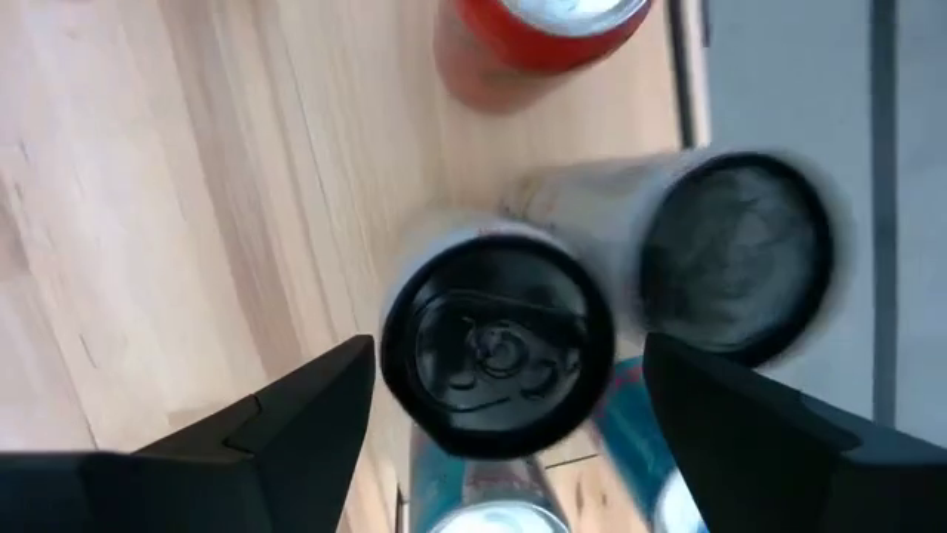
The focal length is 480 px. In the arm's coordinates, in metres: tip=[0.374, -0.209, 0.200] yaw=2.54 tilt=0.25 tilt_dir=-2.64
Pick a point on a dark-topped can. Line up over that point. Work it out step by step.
Dark-topped can: at (497, 342)
Going straight down, the gripper lands at: (511, 344)
Error right in the image ≈ -0.004 m
Error up in the image ≈ 0.001 m
Image right, in the arm's axes = (cos(yaw), sin(yaw)) = (cos(2.54), sin(2.54)) = (-0.824, 0.566)
Image up, in the arm's axes = (-sin(yaw), cos(yaw)) = (-0.566, -0.824)
Move = error right * image right + error up * image up = -0.004 * (-0.824, 0.566) + 0.001 * (-0.566, -0.824) = (0.003, -0.003) m
Goal = tip + move = (0.374, -0.209) + (0.003, -0.003) = (0.377, -0.212) m
Distance to move = sqrt(0.003^2 + (-0.003)^2) = 0.004 m
Already lined up (within 0.02 m)? 0.004 < 0.02, so yes
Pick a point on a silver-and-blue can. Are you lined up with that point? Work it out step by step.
Silver-and-blue can: at (489, 496)
Going straight down, the gripper lands at: (511, 344)
Error right in the image ≈ -0.001 m
Error up in the image ≈ -0.057 m
Image right, in the arm's axes = (cos(yaw), sin(yaw)) = (cos(2.54), sin(2.54)) = (-0.824, 0.566)
Image up, in the arm's axes = (-sin(yaw), cos(yaw)) = (-0.566, -0.824)
Move = error right * image right + error up * image up = -0.001 * (-0.824, 0.566) + (-0.057) * (-0.566, -0.824) = (0.033, 0.046) m
Goal = tip + move = (0.374, -0.209) + (0.033, 0.046) = (0.407, -0.163) m
Distance to move = sqrt(0.033^2 + 0.046^2) = 0.057 m
Lined up (within 0.02 m)? 0.057 >= 0.02, so no
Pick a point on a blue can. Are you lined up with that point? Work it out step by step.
Blue can: at (626, 422)
Going straight down, the gripper lands at: (511, 344)
Error right in the image ≈ 0.057 m
Error up in the image ≈ -0.049 m
Image right, in the arm's axes = (cos(yaw), sin(yaw)) = (cos(2.54), sin(2.54)) = (-0.824, 0.566)
Image up, in the arm's axes = (-sin(yaw), cos(yaw)) = (-0.566, -0.824)
Move = error right * image right + error up * image up = 0.057 * (-0.824, 0.566) + (-0.049) * (-0.566, -0.824) = (-0.019, 0.073) m
Goal = tip + move = (0.374, -0.209) + (-0.019, 0.073) = (0.355, -0.136) m
Distance to move = sqrt((-0.019)^2 + 0.073^2) = 0.075 m
Lined up (within 0.02 m)? 0.075 >= 0.02, so no
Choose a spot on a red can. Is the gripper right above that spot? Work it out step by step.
Red can: at (511, 43)
Going straight down, the gripper lands at: (511, 344)
Error right in the image ≈ 0.006 m
Error up in the image ≈ 0.081 m
Image right, in the arm's axes = (cos(yaw), sin(yaw)) = (cos(2.54), sin(2.54)) = (-0.824, 0.566)
Image up, in the arm's axes = (-sin(yaw), cos(yaw)) = (-0.566, -0.824)
Move = error right * image right + error up * image up = 0.006 * (-0.824, 0.566) + 0.081 * (-0.566, -0.824) = (-0.051, -0.063) m
Goal = tip + move = (0.374, -0.209) + (-0.051, -0.063) = (0.323, -0.272) m
Distance to move = sqrt((-0.051)^2 + (-0.063)^2) = 0.081 m
Lined up (within 0.02 m)? 0.081 >= 0.02, so no
